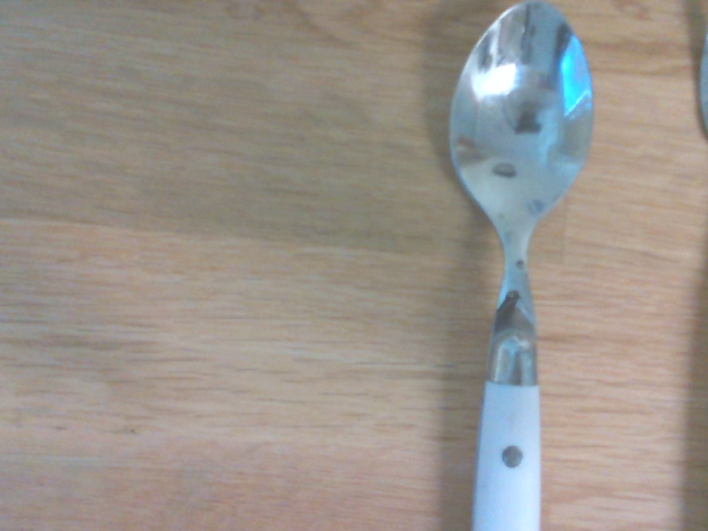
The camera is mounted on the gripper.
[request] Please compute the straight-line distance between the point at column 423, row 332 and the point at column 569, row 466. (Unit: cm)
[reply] 5
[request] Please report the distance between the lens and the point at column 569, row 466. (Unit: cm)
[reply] 20
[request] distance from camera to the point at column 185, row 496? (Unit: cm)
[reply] 20
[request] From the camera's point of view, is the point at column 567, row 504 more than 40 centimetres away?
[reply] nope
